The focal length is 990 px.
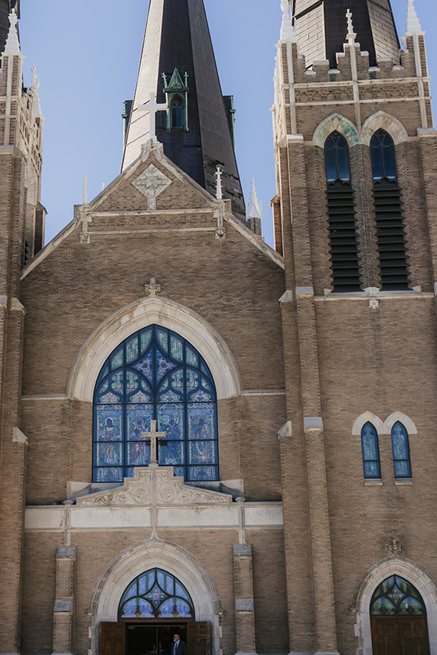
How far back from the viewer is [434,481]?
25617 mm

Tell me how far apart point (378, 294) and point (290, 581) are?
316 inches

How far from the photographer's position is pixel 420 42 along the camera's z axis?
30.2 m

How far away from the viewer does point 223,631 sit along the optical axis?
2497 centimetres

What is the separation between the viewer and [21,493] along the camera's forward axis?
25.6 metres

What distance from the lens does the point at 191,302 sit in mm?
27981

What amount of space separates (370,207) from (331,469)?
7.72 m

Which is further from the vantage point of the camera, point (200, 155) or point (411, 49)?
point (200, 155)

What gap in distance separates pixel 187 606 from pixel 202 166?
1749cm

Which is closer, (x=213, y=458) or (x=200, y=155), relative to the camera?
(x=213, y=458)

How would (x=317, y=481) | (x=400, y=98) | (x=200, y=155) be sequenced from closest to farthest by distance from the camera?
(x=317, y=481) < (x=400, y=98) < (x=200, y=155)

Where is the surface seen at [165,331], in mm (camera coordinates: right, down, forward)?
(-1512, 98, 28113)

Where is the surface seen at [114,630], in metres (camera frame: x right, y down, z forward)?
(-2.66, 7.73, 25.36)

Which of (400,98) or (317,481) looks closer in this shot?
(317,481)

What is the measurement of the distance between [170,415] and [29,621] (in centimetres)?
652

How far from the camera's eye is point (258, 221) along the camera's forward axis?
40.9m

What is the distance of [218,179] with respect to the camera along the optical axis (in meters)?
29.4

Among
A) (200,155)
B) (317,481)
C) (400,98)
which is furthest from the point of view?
(200,155)

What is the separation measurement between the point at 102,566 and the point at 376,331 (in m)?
9.50

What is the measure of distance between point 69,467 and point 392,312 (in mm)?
9653

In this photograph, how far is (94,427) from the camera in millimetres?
27257

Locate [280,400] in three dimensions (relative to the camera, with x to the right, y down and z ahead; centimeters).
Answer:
(164, 195, 2683)

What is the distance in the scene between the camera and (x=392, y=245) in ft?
92.4
